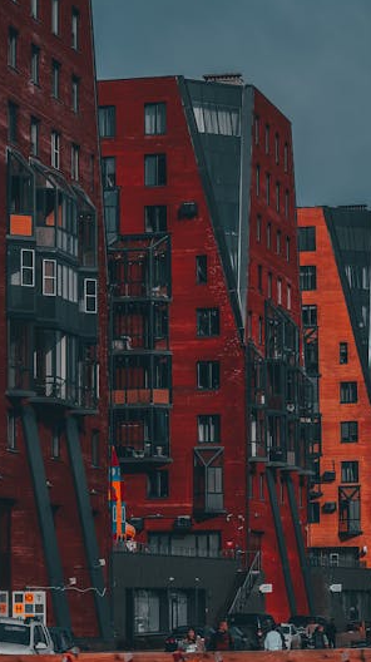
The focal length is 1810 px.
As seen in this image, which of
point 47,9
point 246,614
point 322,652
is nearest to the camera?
point 322,652

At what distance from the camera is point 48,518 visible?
74.5 metres

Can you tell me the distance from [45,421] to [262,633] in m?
16.7

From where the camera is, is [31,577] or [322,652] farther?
[31,577]

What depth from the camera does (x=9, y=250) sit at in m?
72.6

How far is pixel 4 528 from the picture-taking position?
72848 mm

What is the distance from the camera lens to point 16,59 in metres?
75.1

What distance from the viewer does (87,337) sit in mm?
79337

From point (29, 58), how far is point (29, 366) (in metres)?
13.4

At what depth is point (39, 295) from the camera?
245 feet

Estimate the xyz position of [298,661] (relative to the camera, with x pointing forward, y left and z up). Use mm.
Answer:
(13474, -838, -2443)

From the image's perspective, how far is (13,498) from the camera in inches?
2865

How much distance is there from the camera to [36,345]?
7586 cm

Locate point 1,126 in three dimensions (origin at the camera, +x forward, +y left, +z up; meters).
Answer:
(72.85, 7.43, 8.29)

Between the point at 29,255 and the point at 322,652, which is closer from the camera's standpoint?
the point at 322,652

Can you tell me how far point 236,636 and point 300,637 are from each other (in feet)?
35.8

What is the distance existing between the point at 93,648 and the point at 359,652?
63996mm

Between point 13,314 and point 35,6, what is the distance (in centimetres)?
1454

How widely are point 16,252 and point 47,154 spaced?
686 centimetres

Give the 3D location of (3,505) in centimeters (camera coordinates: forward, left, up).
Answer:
(7289, 734, -704)

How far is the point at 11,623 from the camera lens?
41681mm

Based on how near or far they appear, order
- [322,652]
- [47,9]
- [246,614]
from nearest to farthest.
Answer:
1. [322,652]
2. [246,614]
3. [47,9]

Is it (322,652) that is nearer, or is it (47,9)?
(322,652)
